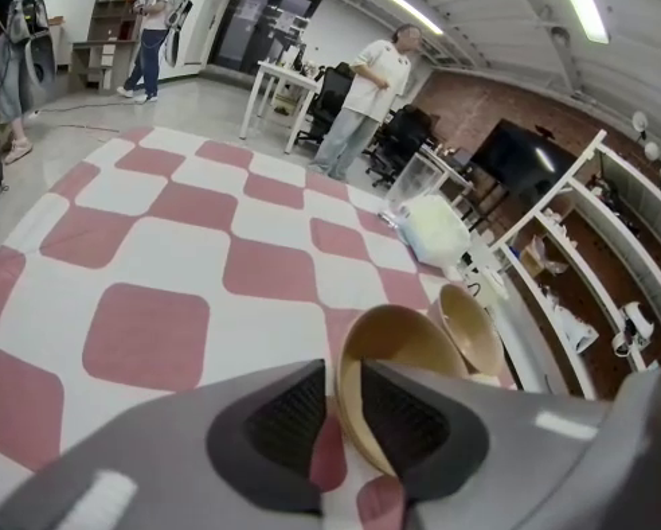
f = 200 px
less depth (the spot at x=231, y=89 vs the spot at x=439, y=162) ... the spot at x=439, y=162
Euclidean the spot at x=418, y=261–the spot at x=263, y=258 ... 0.25m
farthest of the spot at x=250, y=84 and the spot at x=418, y=261 ... the spot at x=250, y=84
the spot at x=263, y=258 depth estimate ... 0.19m
deeper of the spot at x=517, y=167 and the spot at x=380, y=172 ... the spot at x=380, y=172
direct distance the spot at x=231, y=89–the spot at x=439, y=162 ... 4.04m
